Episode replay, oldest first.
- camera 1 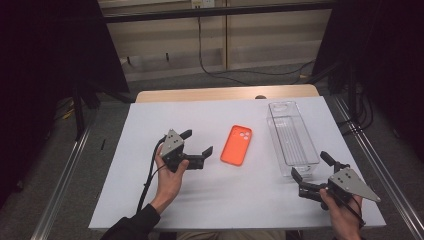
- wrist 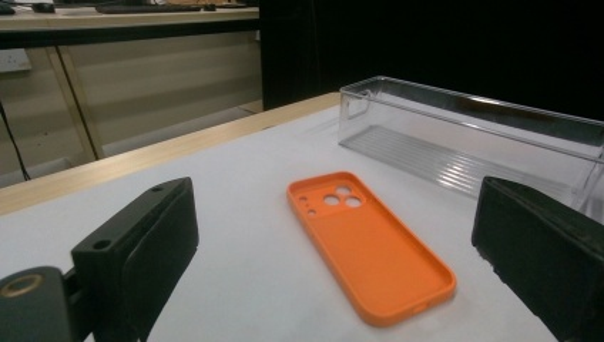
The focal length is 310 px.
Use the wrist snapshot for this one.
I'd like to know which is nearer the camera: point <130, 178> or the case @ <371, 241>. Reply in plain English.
the case @ <371, 241>
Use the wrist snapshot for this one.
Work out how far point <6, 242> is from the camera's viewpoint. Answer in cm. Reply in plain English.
Somewhere near 24 cm.
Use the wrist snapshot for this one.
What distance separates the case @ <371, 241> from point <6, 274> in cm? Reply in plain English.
Around 27 cm, point to point.
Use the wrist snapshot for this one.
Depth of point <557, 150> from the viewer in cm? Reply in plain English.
About 25 cm.
